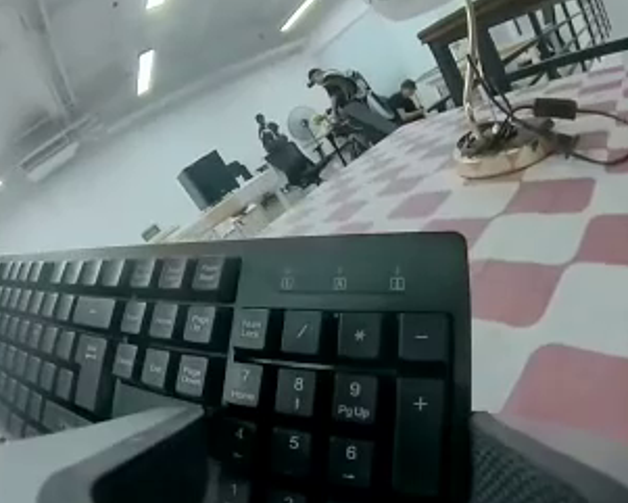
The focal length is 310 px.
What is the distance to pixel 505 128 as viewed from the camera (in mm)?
360

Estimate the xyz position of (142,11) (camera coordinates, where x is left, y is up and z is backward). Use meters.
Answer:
(2.434, 3.356, -3.579)

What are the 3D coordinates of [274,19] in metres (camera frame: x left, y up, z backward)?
(0.844, 4.624, -5.546)

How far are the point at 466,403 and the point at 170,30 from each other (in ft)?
20.041

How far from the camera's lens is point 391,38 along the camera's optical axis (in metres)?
5.189

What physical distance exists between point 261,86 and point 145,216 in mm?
3510

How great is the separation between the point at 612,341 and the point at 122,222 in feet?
20.586

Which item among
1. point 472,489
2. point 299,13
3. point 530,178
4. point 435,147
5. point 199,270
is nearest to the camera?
point 472,489

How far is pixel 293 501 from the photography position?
89 mm

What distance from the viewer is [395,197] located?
49.2 centimetres

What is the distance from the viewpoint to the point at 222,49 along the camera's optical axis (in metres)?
5.600

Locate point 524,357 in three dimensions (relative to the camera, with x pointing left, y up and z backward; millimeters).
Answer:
(-124, -63, -158)

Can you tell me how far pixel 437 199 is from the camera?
0.402 metres

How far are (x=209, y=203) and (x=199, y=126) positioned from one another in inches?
127.42

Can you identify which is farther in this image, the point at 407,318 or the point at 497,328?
the point at 497,328

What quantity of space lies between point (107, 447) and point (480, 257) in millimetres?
278

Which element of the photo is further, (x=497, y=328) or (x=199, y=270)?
(x=497, y=328)

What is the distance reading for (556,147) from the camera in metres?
0.303

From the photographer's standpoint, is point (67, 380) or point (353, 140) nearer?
point (67, 380)

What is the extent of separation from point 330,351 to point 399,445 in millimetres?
38

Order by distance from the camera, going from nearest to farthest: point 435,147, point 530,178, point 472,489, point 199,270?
point 472,489
point 199,270
point 530,178
point 435,147

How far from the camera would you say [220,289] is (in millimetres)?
115

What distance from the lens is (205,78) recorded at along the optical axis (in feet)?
18.915
